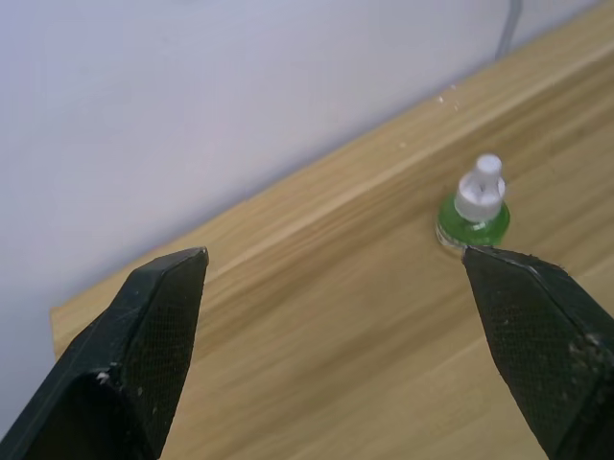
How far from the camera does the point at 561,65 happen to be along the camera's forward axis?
1.150ft

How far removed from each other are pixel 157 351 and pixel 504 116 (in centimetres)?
35.8

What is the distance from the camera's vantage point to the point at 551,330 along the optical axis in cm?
6.7

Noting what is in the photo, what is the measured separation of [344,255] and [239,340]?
105 millimetres

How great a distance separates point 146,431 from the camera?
6.4cm

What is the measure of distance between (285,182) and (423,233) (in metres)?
0.134

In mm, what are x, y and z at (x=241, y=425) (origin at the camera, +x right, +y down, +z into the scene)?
(-42, 138, 260)

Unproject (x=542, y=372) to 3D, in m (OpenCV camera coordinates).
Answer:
(0.045, 0.028, 0.069)

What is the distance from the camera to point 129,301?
69 millimetres

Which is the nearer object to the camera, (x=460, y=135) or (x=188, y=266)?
(x=188, y=266)

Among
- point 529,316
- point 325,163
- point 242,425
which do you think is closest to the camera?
point 529,316

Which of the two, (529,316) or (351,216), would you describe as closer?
(529,316)

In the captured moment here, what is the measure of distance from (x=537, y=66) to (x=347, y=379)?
33.4 cm

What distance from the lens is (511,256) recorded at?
0.275 feet

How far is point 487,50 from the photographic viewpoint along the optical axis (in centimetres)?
43.1

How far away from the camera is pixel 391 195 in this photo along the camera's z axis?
32.4cm

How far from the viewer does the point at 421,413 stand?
237mm

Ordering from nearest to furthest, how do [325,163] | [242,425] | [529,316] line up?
[529,316] → [242,425] → [325,163]

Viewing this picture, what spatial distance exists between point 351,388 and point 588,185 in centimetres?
23.3

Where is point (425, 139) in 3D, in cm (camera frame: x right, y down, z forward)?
(11.1, -7.7, 34.4)

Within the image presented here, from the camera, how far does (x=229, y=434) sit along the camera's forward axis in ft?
0.847

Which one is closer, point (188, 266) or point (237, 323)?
point (188, 266)

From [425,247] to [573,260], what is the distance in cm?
9.9
